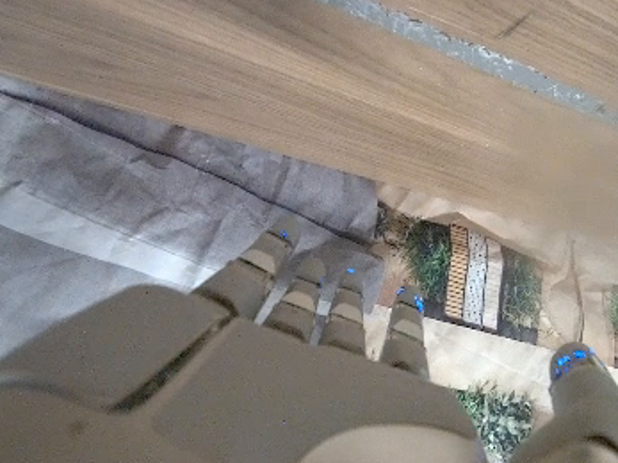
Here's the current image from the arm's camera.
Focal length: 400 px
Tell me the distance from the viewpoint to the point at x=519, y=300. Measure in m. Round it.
About 0.52 m.
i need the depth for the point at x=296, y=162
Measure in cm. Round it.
About 49 cm.
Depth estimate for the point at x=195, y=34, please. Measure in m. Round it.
About 0.30 m.
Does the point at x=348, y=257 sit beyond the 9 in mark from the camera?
Yes.
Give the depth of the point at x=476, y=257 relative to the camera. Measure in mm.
About 512 mm.
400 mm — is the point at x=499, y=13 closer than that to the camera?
Yes.
